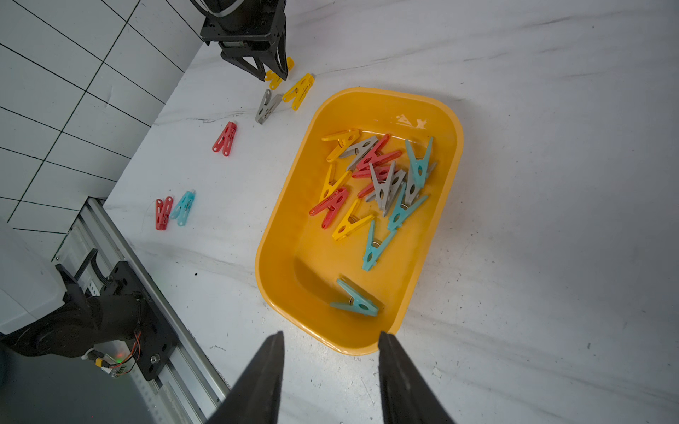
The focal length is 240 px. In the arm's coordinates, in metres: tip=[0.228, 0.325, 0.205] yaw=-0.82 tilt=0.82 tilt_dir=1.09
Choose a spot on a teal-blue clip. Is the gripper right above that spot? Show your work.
Teal-blue clip: pixel (359, 305)
Going straight down, the gripper lands at: (388, 311)
Offset right in the image ≈ -0.031 m
Offset up in the image ≈ 0.005 m
Image right, in the arm's axes = (cos(yaw), sin(yaw)) = (cos(-0.82), sin(-0.82)) = (0.682, -0.731)
Image up, in the arm's axes = (-sin(yaw), cos(yaw)) = (0.731, 0.682)
Move = offset right × image right + offset up × image up = -0.031 × (0.682, -0.731) + 0.005 × (0.731, 0.682) = (-0.017, 0.026) m
Target = tip + move = (0.228, 0.325) + (-0.017, 0.026) = (0.211, 0.351) m
Length of the move = √((-0.017)² + 0.026²) = 0.031 m
Lined up (within 0.02 m)? 0.031 ≥ 0.02, so no
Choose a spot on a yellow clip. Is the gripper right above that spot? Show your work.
Yellow clip: pixel (295, 93)
Going straight down, the gripper lands at: (388, 311)
Offset right in the image ≈ -0.129 m
Offset up in the image ≈ 0.304 m
Image right, in the arm's axes = (cos(yaw), sin(yaw)) = (cos(-0.82), sin(-0.82)) = (0.682, -0.731)
Image up, in the arm's axes = (-sin(yaw), cos(yaw)) = (0.731, 0.682)
Move = offset right × image right + offset up × image up = -0.129 × (0.682, -0.731) + 0.304 × (0.731, 0.682) = (0.134, 0.302) m
Target = tip + move = (0.228, 0.325) + (0.134, 0.302) = (0.362, 0.627) m
Length of the move = √(0.134² + 0.302²) = 0.330 m
Lined up (within 0.02 m)? 0.330 ≥ 0.02, so no
